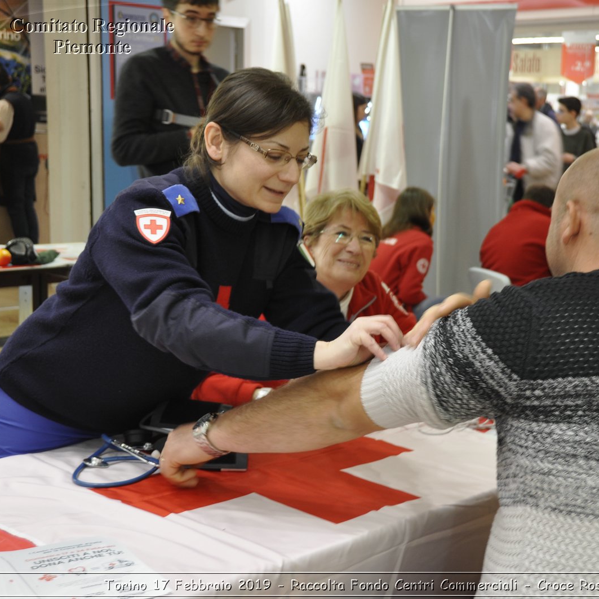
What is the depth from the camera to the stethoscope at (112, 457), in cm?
155.3
